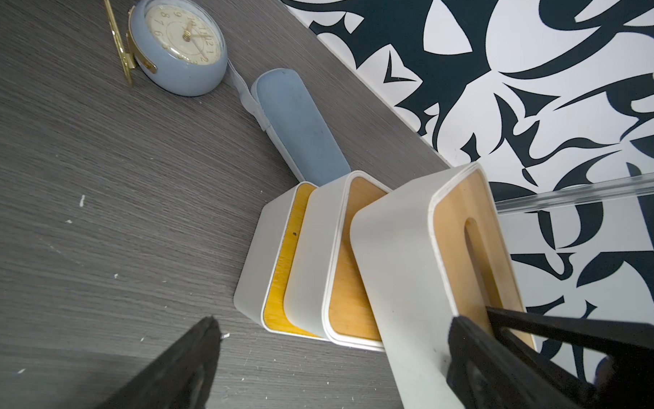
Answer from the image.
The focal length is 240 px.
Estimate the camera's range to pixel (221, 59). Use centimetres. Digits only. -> 26.4
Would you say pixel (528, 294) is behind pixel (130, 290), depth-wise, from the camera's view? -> yep
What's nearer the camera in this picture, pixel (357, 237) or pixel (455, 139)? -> pixel (357, 237)
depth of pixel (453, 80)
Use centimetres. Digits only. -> 48.4
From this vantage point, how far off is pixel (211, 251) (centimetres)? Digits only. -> 26.8
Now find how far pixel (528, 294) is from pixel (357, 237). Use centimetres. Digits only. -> 78.1
